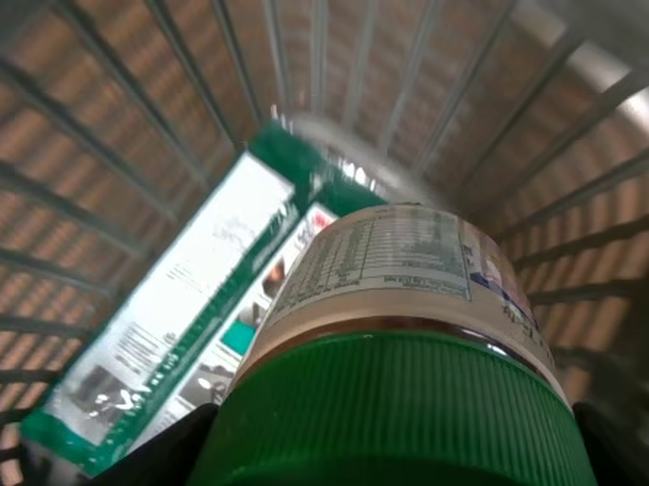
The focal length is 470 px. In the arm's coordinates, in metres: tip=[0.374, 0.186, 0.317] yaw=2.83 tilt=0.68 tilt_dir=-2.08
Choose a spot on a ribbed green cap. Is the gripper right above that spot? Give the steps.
Ribbed green cap: at (389, 427)
Spot straight below the gripper: (386, 429)
Offset right in the image ≈ -0.005 m
Offset up in the image ≈ 0.005 m
Image right, in the arm's axes = (cos(yaw), sin(yaw)) = (cos(2.83), sin(2.83)) = (-0.952, 0.307)
Image up, in the arm's axes = (-sin(yaw), cos(yaw)) = (-0.307, -0.952)
Move = offset right × image right + offset up × image up = -0.005 × (-0.952, 0.307) + 0.005 × (-0.307, -0.952) = (0.003, -0.006) m
New position = tip + move = (0.374, 0.186) + (0.003, -0.006) = (0.377, 0.180) m
Length of the move = √(0.003² + (-0.006)²) = 0.007 m
Lined up (within 0.02 m)? 0.007 < 0.02, so yes
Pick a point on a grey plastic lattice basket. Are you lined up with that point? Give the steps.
Grey plastic lattice basket: at (566, 118)
Spot straight below the gripper: (386, 429)
Offset right in the image ≈ 0.115 m
Offset up in the image ≈ 0.143 m
Image right, in the arm's axes = (cos(yaw), sin(yaw)) = (cos(2.83), sin(2.83)) = (-0.952, 0.307)
Image up, in the arm's axes = (-sin(yaw), cos(yaw)) = (-0.307, -0.952)
Move = offset right × image right + offset up × image up = 0.115 × (-0.952, 0.307) + 0.143 × (-0.307, -0.952) = (-0.153, -0.101) m
New position = tip + move = (0.374, 0.186) + (-0.153, -0.101) = (0.221, 0.085) m
Length of the move = √((-0.153)² + (-0.101)²) = 0.183 m
Lined up (within 0.02 m)? 0.183 ≥ 0.02, so no
